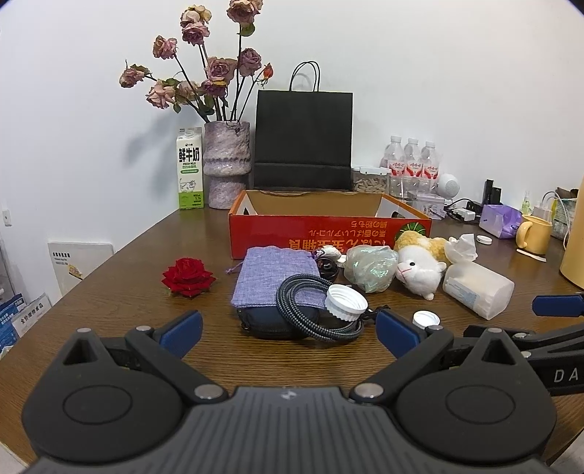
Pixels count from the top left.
Please tell me the depth of point (307, 349) as seen from the camera.
A: 237 millimetres
B: 416 millimetres
=> A
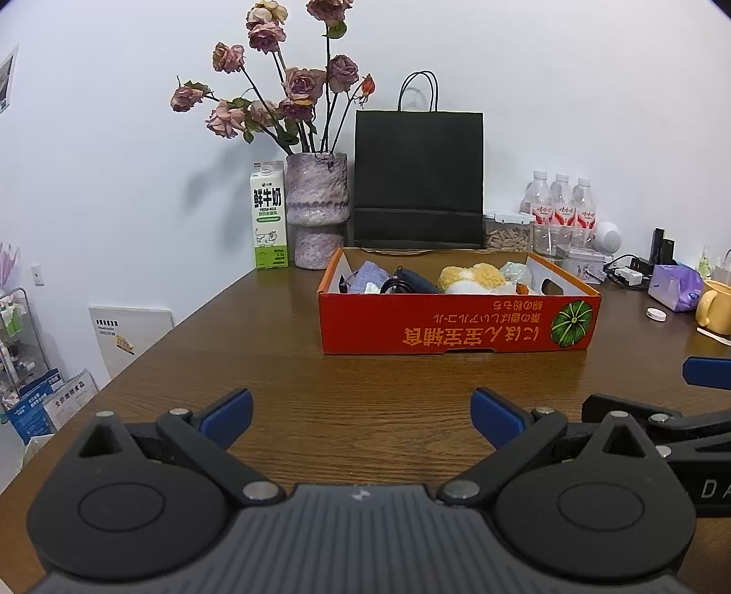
Please tell me the depth of point (364, 159) as seen from the camera.
A: 1161 millimetres
B: 637 millimetres
=> B
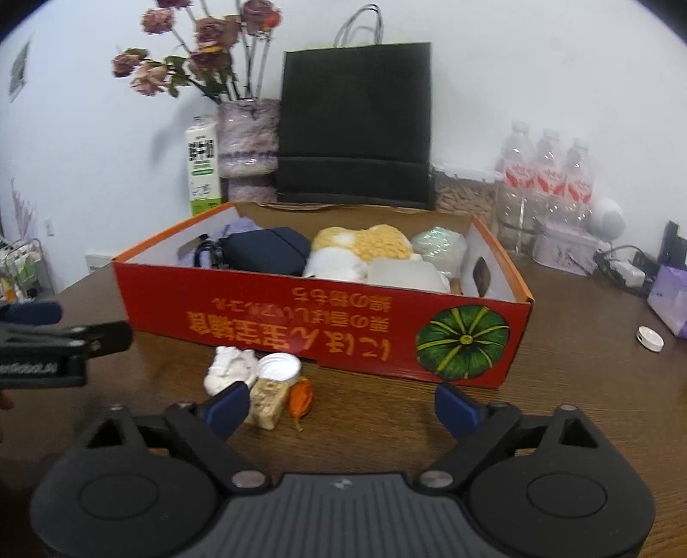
Please tell me the depth of point (431, 362) as seen from the camera.
A: 115 millimetres
B: 204 millimetres
C: 37 millimetres
D: 65 millimetres
=> B
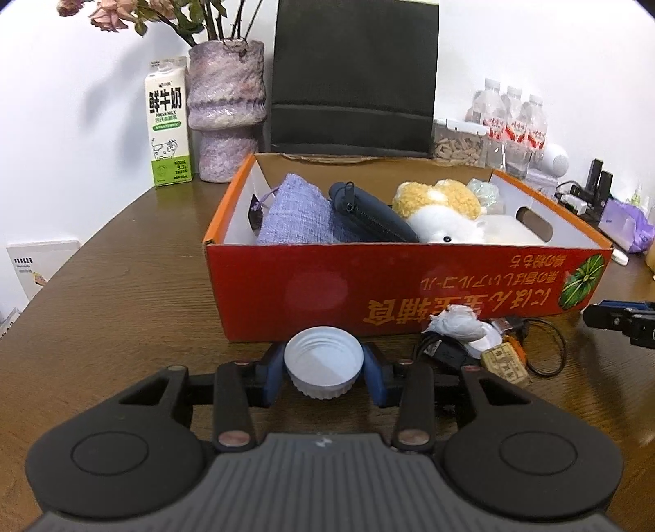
Please tell me the depth of point (452, 128) as seen from the camera.
A: 861 millimetres
B: 1726 millimetres
C: 430 millimetres
D: 3460 millimetres
=> C
